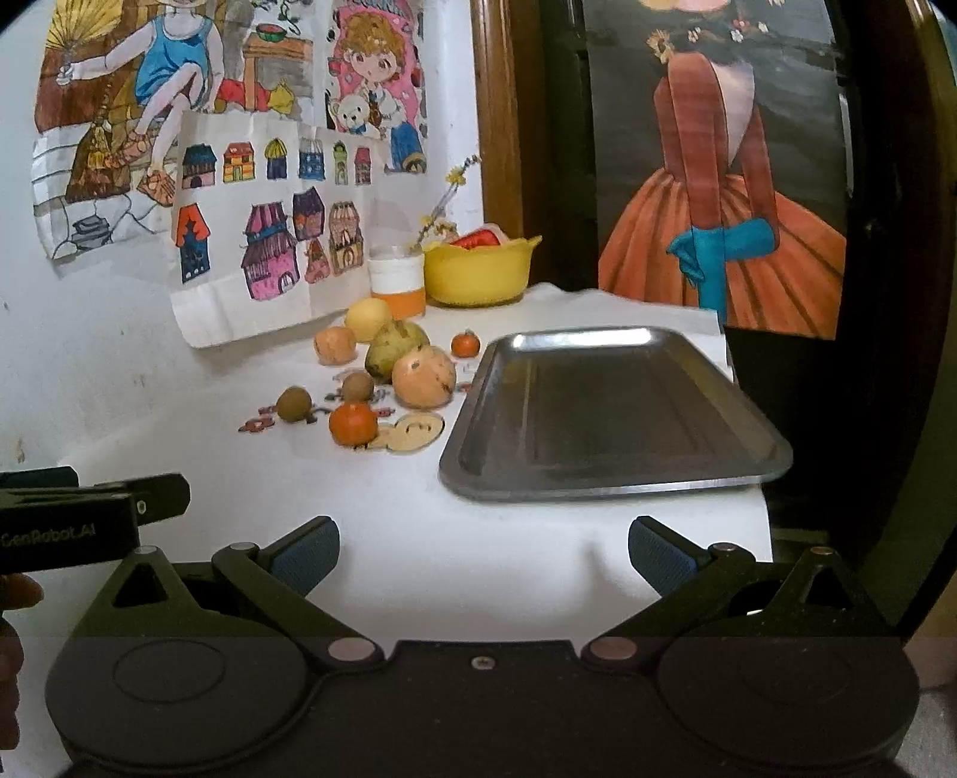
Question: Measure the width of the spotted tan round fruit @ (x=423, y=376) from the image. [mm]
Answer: It's about 50 millimetres across.

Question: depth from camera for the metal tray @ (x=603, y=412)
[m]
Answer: That's 0.324 metres.

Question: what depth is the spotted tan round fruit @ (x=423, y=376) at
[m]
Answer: Its depth is about 0.330 metres.

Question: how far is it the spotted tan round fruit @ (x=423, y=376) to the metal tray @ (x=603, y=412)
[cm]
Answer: 13.6 centimetres

